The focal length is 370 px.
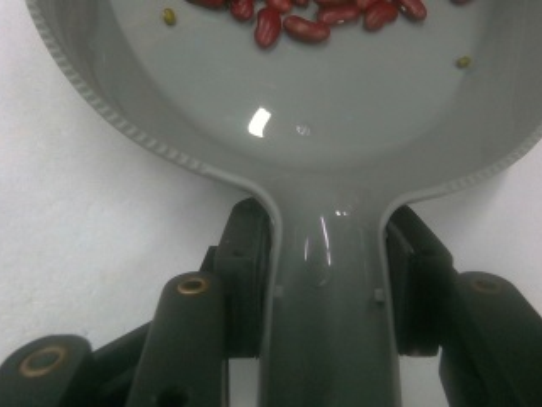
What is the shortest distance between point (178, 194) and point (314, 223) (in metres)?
0.05

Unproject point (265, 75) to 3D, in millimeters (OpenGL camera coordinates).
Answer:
(-2, 43, -123)

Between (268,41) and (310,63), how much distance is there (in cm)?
1.6

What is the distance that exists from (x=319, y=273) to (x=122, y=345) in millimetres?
41

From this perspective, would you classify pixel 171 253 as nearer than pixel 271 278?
No

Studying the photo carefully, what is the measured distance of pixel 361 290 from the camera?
0.08 meters

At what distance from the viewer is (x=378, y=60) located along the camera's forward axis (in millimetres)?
135

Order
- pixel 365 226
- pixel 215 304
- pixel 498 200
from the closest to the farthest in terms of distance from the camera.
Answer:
pixel 215 304 → pixel 365 226 → pixel 498 200

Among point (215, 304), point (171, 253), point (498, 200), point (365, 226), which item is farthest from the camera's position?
point (498, 200)

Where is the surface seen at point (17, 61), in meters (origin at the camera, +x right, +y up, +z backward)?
(-0.084, 0.047, -0.125)

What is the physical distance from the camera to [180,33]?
121 millimetres

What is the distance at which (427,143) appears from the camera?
0.11m

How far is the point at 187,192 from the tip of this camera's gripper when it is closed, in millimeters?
42

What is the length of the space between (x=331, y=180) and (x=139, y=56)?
7.0 centimetres

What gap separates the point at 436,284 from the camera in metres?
0.07

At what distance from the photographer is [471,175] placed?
0.09 meters

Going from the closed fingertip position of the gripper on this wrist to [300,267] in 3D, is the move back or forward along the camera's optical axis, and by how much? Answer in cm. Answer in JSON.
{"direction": "back", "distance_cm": 3.1}

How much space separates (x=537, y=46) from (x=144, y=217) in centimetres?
13.8

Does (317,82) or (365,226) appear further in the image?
(317,82)

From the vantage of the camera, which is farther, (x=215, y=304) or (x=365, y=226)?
(x=365, y=226)

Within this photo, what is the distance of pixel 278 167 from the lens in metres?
0.11

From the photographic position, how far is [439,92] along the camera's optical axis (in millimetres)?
133

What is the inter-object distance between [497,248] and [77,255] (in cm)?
13.9

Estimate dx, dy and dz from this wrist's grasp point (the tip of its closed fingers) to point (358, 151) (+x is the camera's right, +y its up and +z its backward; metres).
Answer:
(0.015, 0.024, -0.004)

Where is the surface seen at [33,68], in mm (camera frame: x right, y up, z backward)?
(-79, 45, -124)

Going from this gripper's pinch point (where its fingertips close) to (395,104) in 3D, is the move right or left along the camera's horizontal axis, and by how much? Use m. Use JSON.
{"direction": "right", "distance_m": 0.031}

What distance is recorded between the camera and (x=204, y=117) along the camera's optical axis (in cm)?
11.3
